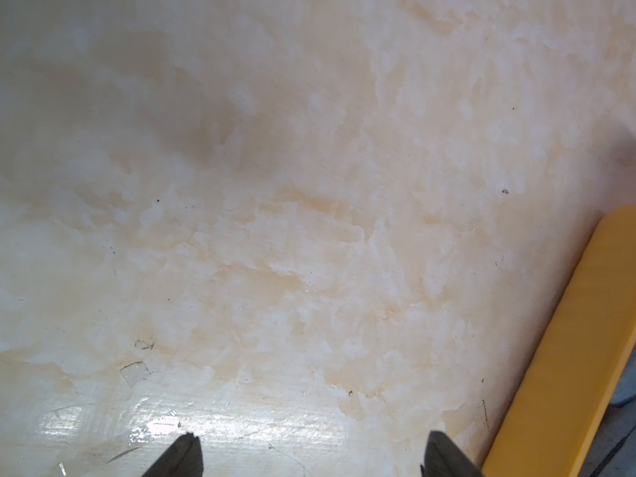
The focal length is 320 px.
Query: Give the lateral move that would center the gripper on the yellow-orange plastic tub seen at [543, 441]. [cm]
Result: 19.0 centimeters right to line up with the yellow-orange plastic tub seen at [543, 441].
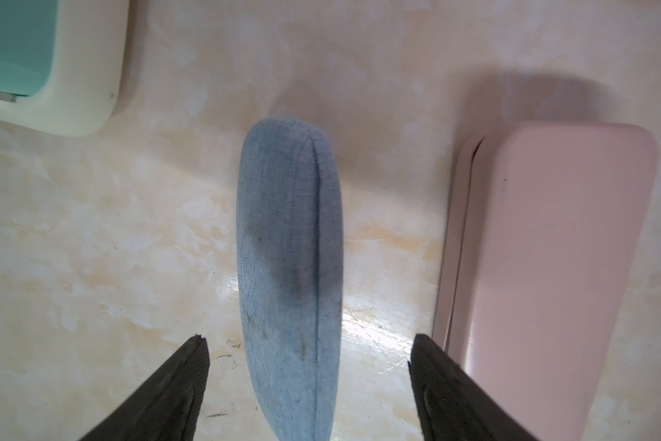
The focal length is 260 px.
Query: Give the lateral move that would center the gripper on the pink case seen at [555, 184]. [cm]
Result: 10.2 centimeters right to line up with the pink case seen at [555, 184].
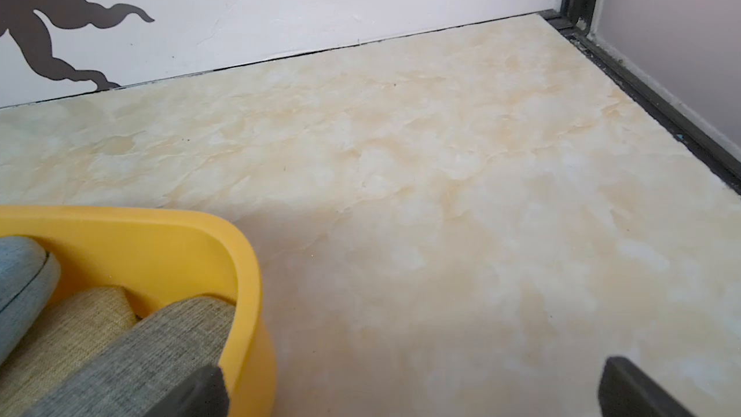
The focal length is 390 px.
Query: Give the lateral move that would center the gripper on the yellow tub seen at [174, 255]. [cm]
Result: 11.8 centimeters left to line up with the yellow tub seen at [174, 255].
